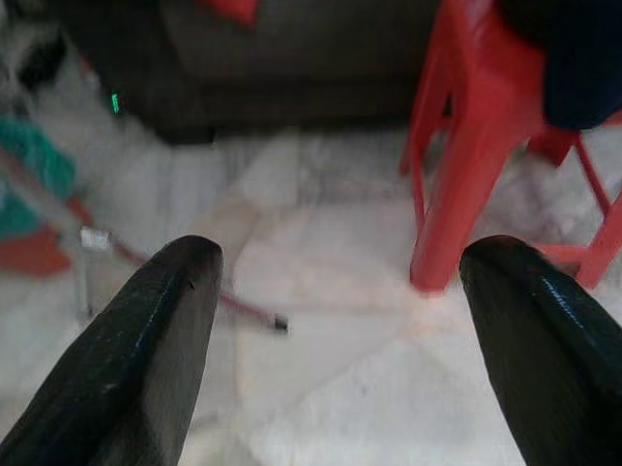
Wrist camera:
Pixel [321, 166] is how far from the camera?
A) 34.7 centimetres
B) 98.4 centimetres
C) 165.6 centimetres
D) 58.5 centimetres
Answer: B
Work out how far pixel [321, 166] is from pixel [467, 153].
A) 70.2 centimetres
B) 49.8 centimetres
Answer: B
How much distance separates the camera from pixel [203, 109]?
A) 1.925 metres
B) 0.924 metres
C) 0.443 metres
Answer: B
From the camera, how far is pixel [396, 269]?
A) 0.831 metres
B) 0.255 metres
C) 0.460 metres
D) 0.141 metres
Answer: A
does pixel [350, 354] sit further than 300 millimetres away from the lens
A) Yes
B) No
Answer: A
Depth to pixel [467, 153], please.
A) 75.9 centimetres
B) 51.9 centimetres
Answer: B
